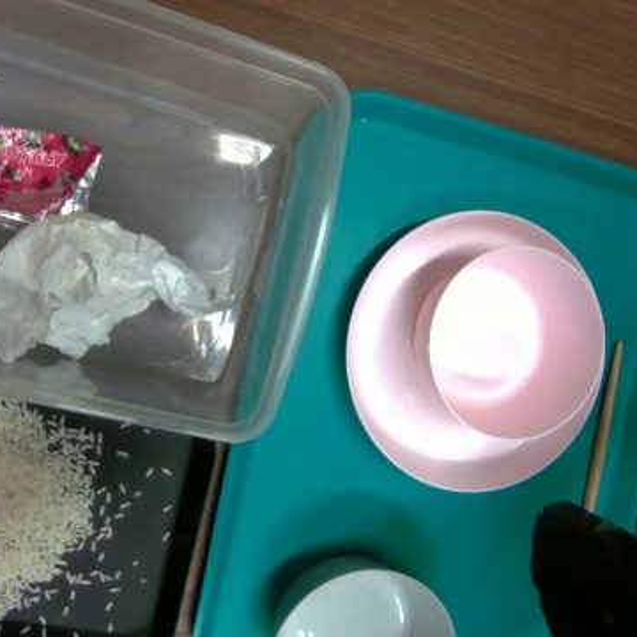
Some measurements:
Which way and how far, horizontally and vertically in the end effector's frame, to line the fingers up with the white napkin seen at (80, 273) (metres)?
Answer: 0.098 metres left, 0.042 metres down
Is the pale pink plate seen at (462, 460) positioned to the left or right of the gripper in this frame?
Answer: right
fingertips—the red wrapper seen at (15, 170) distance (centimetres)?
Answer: 28.9 centimetres
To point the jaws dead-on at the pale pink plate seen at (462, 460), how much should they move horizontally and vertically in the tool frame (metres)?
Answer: 0.137 metres right, 0.186 metres down
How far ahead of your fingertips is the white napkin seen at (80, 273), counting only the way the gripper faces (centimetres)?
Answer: 21.9 centimetres
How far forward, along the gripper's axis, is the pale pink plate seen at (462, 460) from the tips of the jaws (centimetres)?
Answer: 23.8 centimetres
